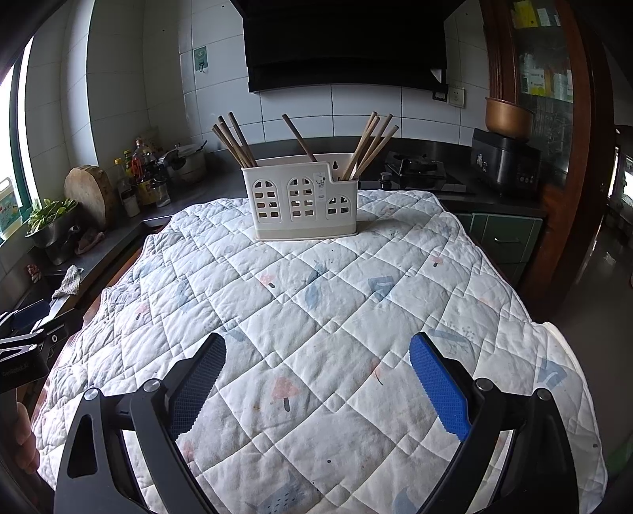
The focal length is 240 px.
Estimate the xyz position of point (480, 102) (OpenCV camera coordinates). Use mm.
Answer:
(846, -856, 806)

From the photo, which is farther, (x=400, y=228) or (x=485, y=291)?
(x=400, y=228)

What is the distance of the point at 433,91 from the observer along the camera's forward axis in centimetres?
82.4

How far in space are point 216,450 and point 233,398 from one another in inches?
2.30

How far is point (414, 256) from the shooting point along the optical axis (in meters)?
0.376

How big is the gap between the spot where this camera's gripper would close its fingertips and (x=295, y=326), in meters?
0.156

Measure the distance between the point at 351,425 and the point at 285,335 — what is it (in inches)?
4.99

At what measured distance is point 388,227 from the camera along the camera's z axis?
1.487 feet

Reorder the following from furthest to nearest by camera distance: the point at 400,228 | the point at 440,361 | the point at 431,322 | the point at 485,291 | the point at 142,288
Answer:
the point at 400,228 → the point at 142,288 → the point at 485,291 → the point at 431,322 → the point at 440,361

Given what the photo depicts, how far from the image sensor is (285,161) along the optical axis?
0.410m

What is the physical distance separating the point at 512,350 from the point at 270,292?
326 millimetres

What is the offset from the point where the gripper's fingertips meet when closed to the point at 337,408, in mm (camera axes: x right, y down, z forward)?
(19, 91, 67)

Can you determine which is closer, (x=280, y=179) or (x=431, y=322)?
(x=431, y=322)

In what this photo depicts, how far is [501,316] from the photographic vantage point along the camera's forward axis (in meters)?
0.254

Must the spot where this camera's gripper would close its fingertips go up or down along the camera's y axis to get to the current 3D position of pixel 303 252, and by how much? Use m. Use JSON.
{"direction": "up", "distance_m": 0.065}

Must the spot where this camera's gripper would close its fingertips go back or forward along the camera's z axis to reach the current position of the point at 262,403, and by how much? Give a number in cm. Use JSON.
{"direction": "forward", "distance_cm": 7.2}

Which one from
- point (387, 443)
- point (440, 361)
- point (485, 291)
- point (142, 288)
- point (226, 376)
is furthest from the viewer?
point (142, 288)

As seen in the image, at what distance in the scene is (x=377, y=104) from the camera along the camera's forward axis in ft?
2.968

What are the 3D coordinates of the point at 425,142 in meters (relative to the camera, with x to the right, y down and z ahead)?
(0.532, -0.610, 0.973)

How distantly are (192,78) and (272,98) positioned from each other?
0.447 m

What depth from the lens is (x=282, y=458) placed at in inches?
6.19

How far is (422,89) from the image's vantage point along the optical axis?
777mm

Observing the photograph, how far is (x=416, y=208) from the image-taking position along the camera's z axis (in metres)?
0.528

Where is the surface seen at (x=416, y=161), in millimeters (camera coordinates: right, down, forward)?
(399, -426, 834)

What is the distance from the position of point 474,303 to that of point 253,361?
0.290 metres

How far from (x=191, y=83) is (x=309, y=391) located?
4.398 ft

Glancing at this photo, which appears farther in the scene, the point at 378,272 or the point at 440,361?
the point at 378,272
